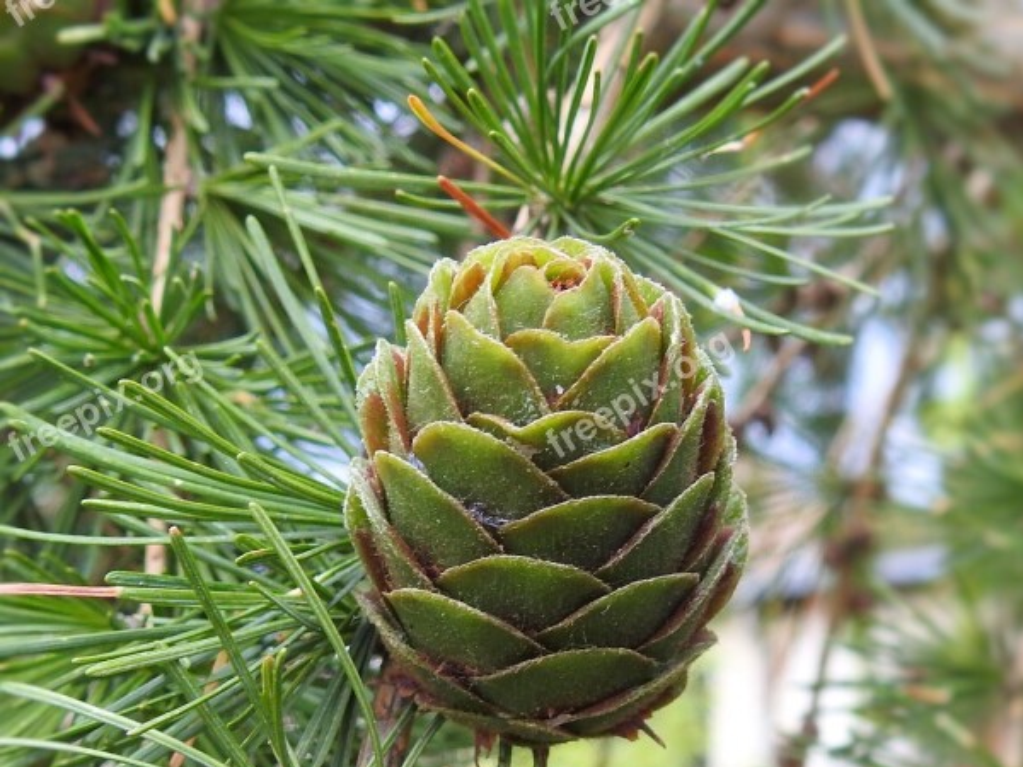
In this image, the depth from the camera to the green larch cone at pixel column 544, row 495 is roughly eleven centimetres.
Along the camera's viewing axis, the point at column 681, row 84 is thirteen centimetres out.
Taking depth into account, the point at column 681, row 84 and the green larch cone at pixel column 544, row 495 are four centimetres apart.
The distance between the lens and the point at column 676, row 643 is eleven centimetres.
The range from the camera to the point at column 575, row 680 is eleven centimetres.
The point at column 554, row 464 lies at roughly eleven centimetres from the camera.
